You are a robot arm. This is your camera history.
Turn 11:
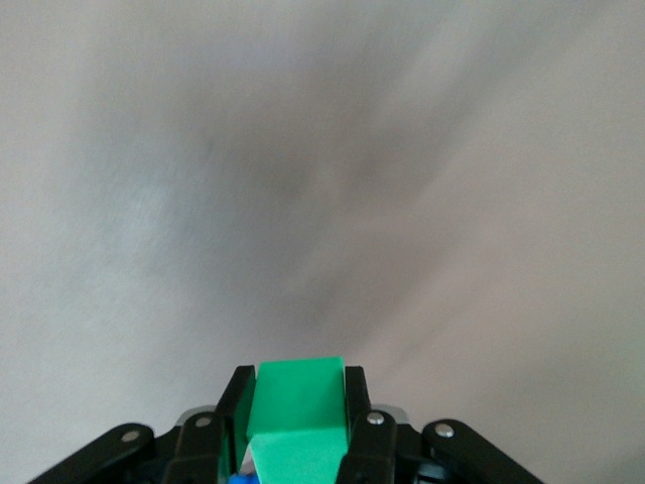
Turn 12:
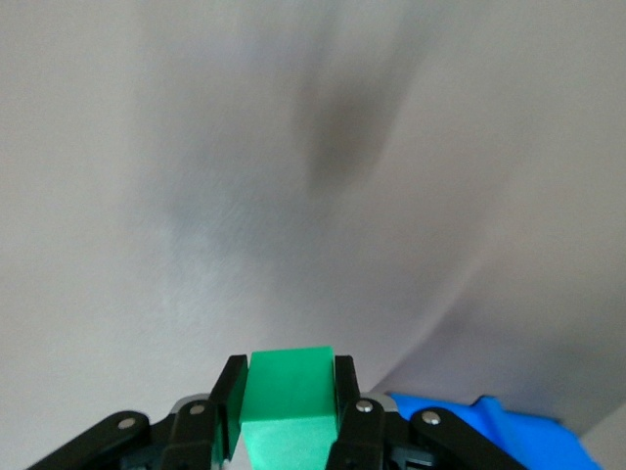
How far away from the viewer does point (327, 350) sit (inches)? ~6.4 inches
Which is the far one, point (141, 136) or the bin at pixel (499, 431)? the bin at pixel (499, 431)
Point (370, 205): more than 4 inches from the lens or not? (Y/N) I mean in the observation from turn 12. Y
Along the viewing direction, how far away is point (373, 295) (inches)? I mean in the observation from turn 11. ~11.0 inches
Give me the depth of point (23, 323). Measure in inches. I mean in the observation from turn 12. ~11.3 inches
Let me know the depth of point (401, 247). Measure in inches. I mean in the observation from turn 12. ~10.8 inches
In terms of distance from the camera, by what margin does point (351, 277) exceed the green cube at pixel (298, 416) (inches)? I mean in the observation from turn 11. ~5.0 inches
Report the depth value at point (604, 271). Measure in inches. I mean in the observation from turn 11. ~11.2 inches
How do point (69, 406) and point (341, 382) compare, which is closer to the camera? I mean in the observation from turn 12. point (341, 382)
